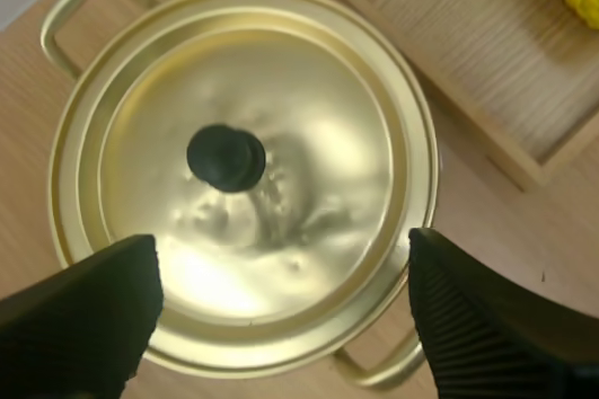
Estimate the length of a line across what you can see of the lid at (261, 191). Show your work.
Physical span ≈ 16.6 cm
Opposite edges: (121, 34), (374, 317)
Span in pixels = √((374 − 121)² + (317 − 34)²) = 380 px
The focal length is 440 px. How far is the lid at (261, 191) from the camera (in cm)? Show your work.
Distance = focal length × physical span ÷ span in pixels = 440 × 16.6 ÷ 380 = 19.2 cm
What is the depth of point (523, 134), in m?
0.248
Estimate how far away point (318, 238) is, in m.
0.184
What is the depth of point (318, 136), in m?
0.191
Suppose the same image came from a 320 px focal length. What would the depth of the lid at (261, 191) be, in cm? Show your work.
Distance = focal length × physical span ÷ span in pixels = 320 × 16.6 ÷ 380 = 14.0 cm
